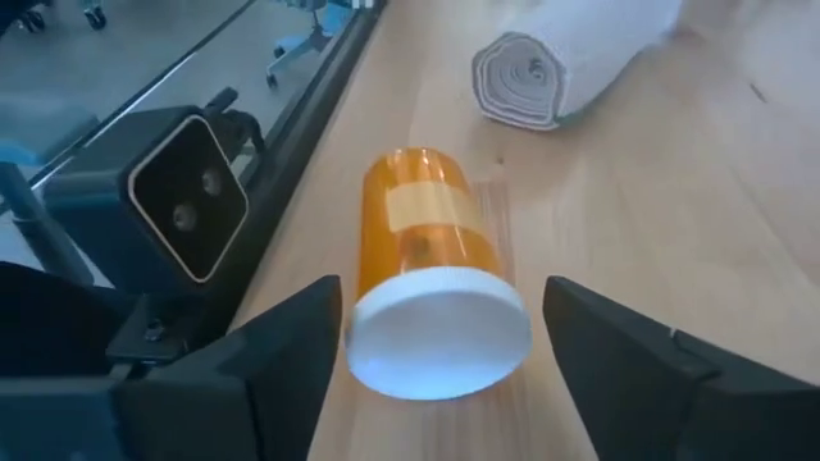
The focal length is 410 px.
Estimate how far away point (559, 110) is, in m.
0.185
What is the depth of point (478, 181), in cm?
18.0
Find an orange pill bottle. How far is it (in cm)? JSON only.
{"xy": [440, 334], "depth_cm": 9.2}
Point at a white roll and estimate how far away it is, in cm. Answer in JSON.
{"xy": [561, 51], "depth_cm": 17.6}
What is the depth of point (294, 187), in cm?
19.1
